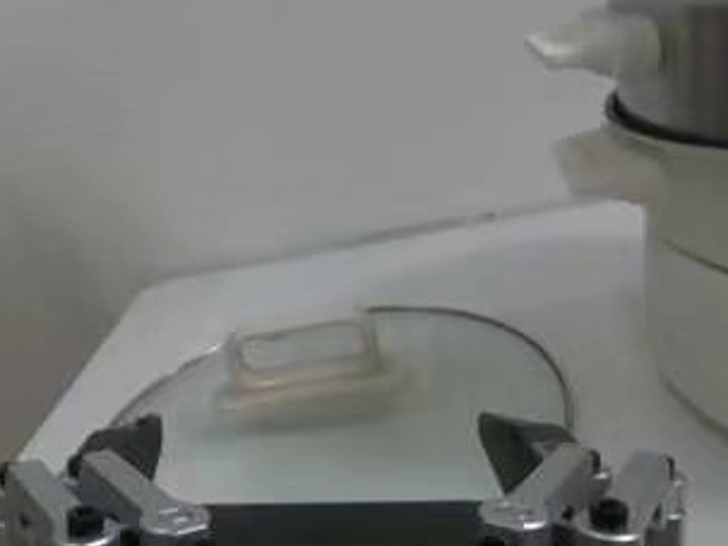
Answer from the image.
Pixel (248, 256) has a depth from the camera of 76.4 centimeters.
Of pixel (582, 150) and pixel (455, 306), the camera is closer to pixel (582, 150).
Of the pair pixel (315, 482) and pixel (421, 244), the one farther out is pixel (421, 244).
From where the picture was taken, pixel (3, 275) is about 78.7 centimeters away.
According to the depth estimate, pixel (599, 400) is 44.2 centimeters from the camera.
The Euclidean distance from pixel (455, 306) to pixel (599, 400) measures 16.1 centimeters.
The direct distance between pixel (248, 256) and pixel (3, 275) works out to 26.3 centimeters.
